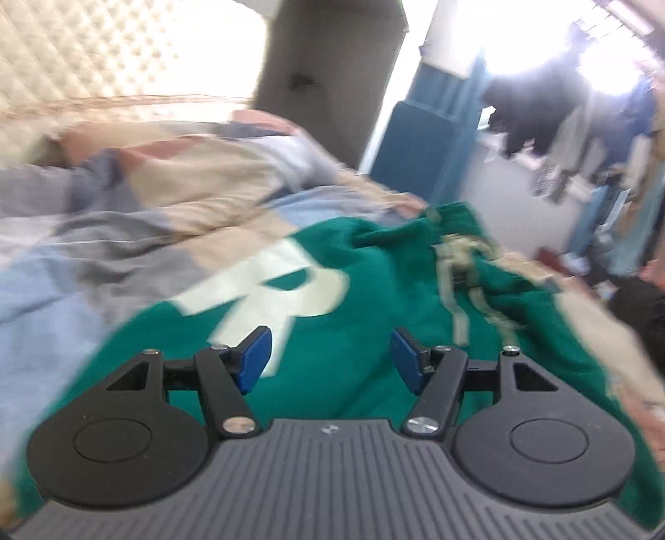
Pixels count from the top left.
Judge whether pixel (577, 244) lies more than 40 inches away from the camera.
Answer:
yes
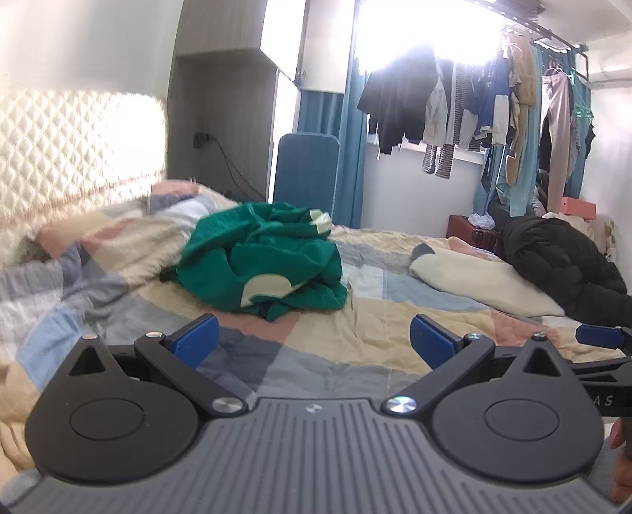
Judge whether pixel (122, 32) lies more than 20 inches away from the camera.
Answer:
yes
